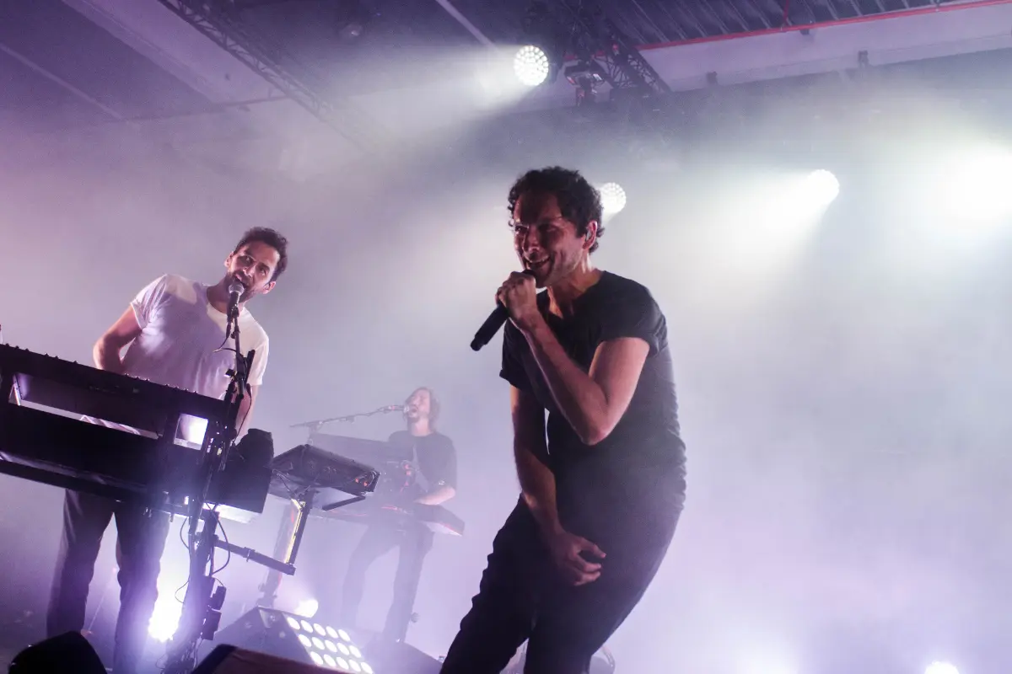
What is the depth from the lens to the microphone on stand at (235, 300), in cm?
324.2
